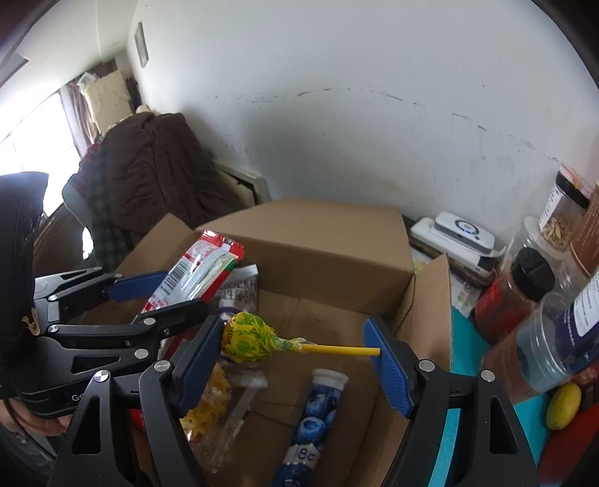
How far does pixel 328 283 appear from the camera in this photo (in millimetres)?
226

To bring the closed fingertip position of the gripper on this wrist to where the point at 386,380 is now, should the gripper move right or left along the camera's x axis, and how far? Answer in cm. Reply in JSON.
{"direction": "right", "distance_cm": 3.5}

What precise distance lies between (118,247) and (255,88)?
22.36 inches

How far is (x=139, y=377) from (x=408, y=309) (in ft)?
0.596

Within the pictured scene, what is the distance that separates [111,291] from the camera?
0.128 m

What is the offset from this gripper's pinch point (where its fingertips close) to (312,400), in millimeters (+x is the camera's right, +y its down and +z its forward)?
(12, 82, 34)

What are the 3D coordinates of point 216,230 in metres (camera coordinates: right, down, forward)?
(-0.086, -0.027, 0.238)

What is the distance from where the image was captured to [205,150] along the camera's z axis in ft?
3.141

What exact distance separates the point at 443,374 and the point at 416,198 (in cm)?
34.7

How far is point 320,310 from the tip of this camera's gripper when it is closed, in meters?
0.126

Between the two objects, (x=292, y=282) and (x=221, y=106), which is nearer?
(x=292, y=282)

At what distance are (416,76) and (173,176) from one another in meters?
0.638

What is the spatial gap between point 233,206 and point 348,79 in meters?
0.531

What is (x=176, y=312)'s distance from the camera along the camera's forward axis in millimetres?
124

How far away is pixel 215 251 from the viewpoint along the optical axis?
0.556 ft

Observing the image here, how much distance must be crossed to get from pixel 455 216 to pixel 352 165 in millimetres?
215

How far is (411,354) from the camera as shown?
7.8 cm

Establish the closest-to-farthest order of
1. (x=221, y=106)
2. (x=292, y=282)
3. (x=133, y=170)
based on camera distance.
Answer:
1. (x=292, y=282)
2. (x=133, y=170)
3. (x=221, y=106)

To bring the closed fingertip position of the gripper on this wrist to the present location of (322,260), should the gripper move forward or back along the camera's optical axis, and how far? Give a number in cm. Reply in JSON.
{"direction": "forward", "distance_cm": 7.5}

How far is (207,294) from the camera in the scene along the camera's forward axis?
0.498ft

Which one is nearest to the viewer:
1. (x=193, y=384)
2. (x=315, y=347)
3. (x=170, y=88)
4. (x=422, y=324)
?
(x=193, y=384)

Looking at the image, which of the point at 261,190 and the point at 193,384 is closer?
the point at 193,384

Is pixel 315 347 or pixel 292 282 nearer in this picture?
pixel 315 347

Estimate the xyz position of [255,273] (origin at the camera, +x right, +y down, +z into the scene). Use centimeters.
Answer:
(-4.3, 1.9, 24.3)

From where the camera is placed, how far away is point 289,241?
212mm

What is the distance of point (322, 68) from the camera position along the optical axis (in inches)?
12.26

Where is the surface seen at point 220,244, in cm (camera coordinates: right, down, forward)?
(-5.9, -0.8, 17.4)
